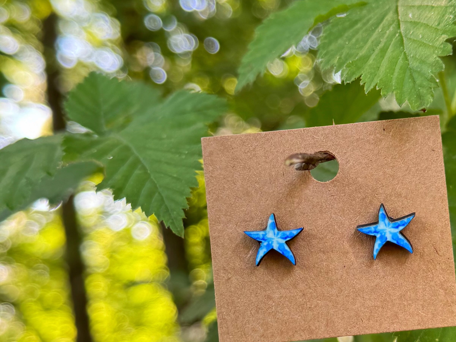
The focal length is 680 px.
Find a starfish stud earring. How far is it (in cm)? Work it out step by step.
Position in the image: (273, 240)
Edge pixels: (244, 233), (298, 234)
Apparent size = √((298 - 244)² + (234 - 233)²) = 54 px
True size ≈ 1.2 cm
Depth = focal length × true size / apparent size = 680 × 1.2 / 54 = 15.1 cm
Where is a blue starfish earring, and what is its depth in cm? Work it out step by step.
Position in the image: (388, 230)
Edge pixels: (356, 229), (405, 228)
Apparent size = √((405 - 356)² + (229 - 228)²) = 49 px
True size ≈ 1.0 cm
Depth = focal length × true size / apparent size = 680 × 1.0 / 49 = 13.9 cm
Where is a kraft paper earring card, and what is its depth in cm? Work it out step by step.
Position in the image: (330, 233)
Edge pixels: (212, 247), (447, 219)
Apparent size = √((447 - 212)² + (247 - 219)²) = 237 px
True size ≈ 5.2 cm
Depth = focal length × true size / apparent size = 680 × 5.2 / 237 = 14.9 cm
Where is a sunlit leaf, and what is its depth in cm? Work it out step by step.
Position in the image: (146, 145)
Edge pixels: (73, 92), (196, 184)
Apparent size = √((196 - 73)² + (184 - 92)²) = 154 px
True size ≈ 3.8 cm
Depth = focal length × true size / apparent size = 680 × 3.8 / 154 = 16.8 cm
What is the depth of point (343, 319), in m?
0.15
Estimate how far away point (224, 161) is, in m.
0.15
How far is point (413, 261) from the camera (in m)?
0.15
